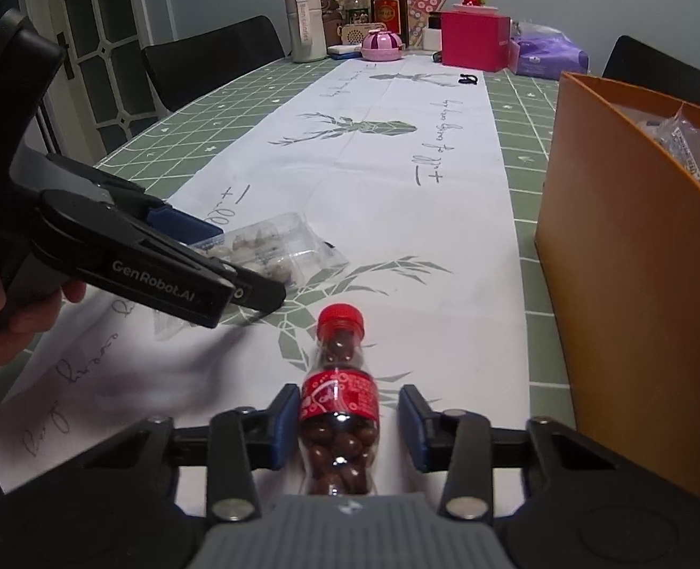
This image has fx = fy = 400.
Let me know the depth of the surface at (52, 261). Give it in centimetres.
10.5 centimetres.
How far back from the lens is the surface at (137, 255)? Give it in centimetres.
12.1 centimetres.
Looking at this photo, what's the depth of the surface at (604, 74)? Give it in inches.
27.0 inches.
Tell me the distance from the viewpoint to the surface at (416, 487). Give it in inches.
5.4 inches.
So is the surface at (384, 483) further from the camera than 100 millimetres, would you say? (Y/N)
Y.
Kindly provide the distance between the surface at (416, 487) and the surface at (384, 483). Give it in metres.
0.012 metres.
